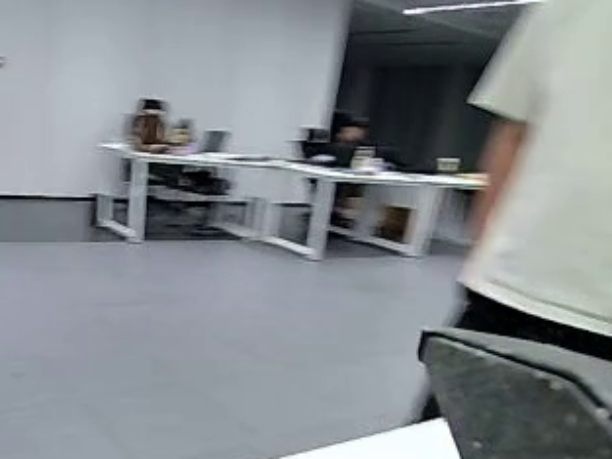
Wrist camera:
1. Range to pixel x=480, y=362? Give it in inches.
3.4 in
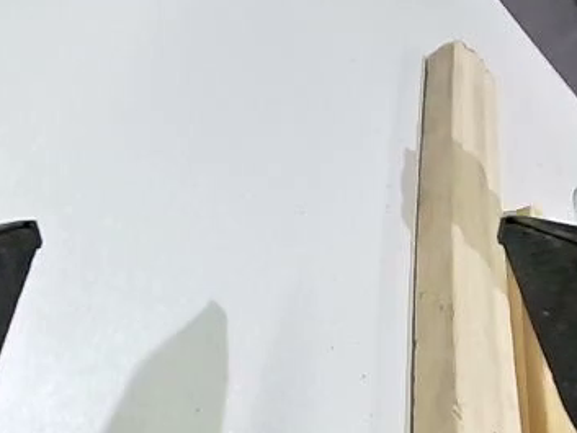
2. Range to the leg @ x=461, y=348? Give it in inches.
6.7 in
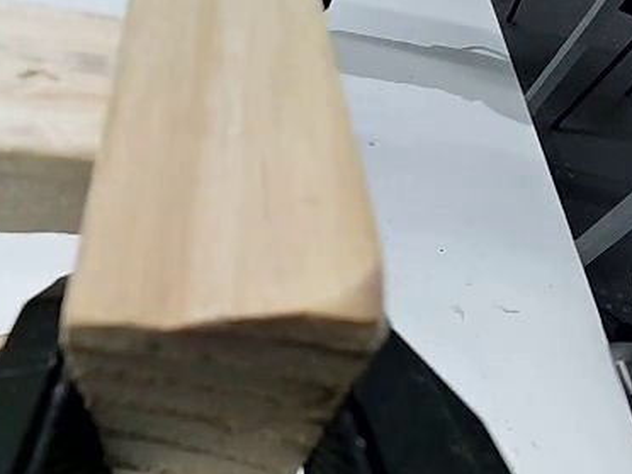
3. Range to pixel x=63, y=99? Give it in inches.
2.6 in
